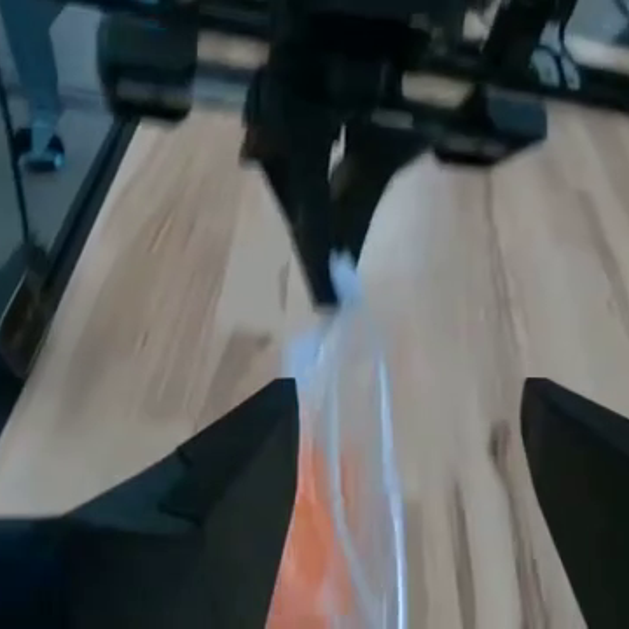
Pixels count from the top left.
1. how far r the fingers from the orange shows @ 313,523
21.7 cm
